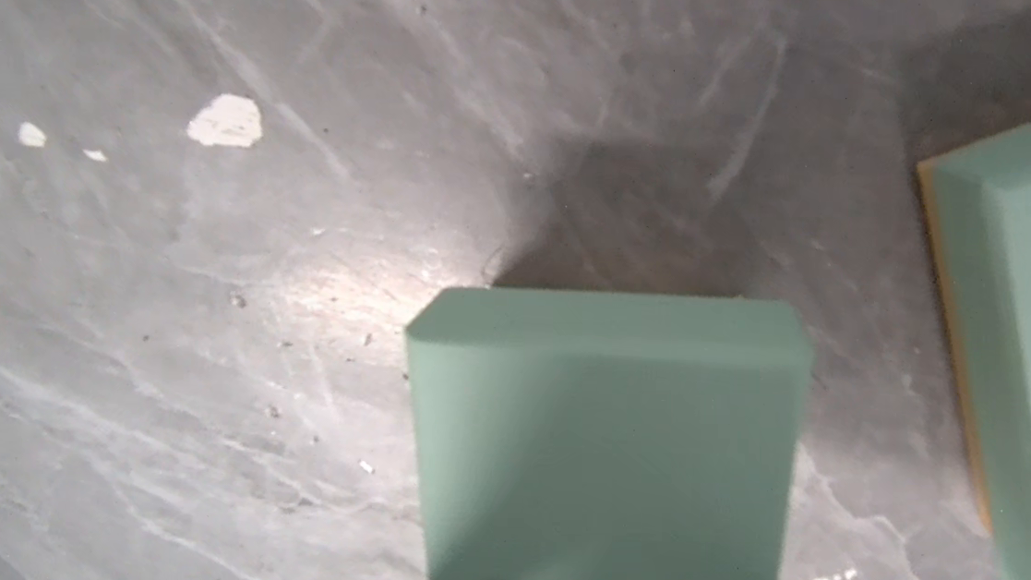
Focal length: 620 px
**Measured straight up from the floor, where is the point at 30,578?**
Approx. 0 millimetres.

